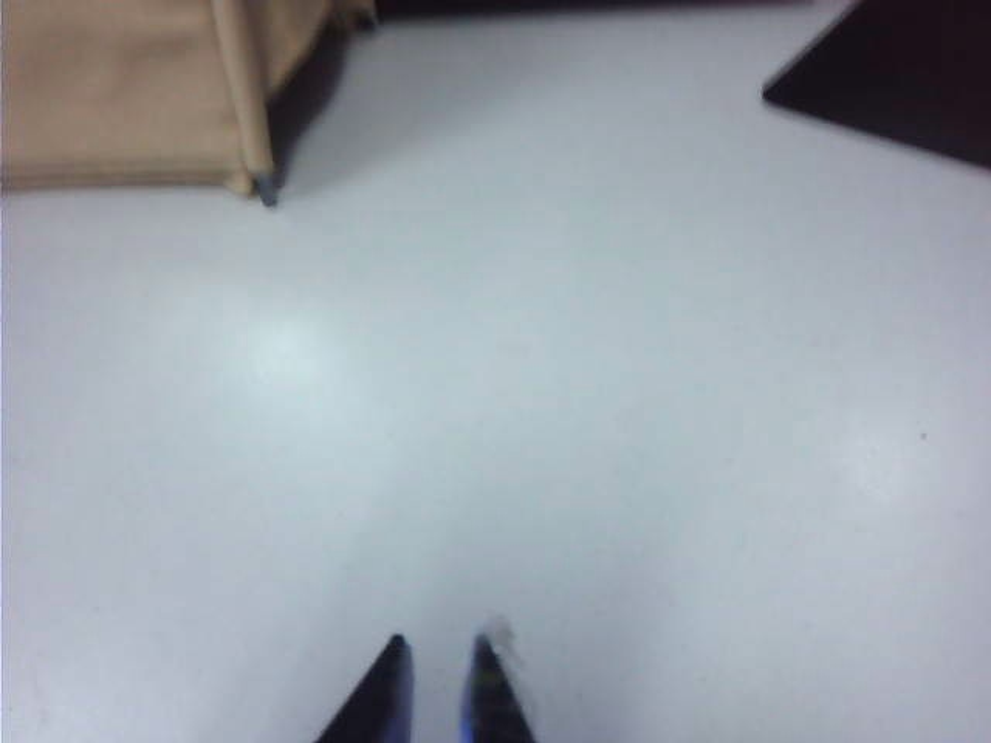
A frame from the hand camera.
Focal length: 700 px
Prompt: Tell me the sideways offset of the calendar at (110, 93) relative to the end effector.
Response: left by 14 cm

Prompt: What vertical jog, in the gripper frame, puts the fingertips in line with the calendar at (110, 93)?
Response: up by 3 cm

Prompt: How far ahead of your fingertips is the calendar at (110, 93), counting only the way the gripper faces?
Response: approx. 21 cm

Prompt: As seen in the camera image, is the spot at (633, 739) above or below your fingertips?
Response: below

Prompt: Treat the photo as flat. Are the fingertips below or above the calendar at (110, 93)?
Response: below

